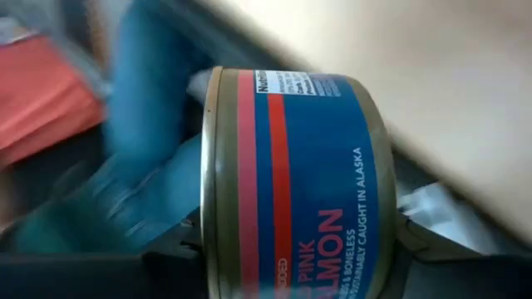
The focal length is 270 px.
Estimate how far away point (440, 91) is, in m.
0.15
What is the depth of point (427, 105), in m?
0.15
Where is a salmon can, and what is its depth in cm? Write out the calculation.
Pixel: (298, 181)
Edge pixels: (201, 182), (393, 183)
Apparent size = √((393 − 201)² + (183 − 182)²) = 192 px
Physical size ≈ 4.6 cm
Depth = focal length × physical size ÷ apparent size = 270 × 4.6 ÷ 192 = 6.5 cm
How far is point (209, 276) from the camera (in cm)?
6.2
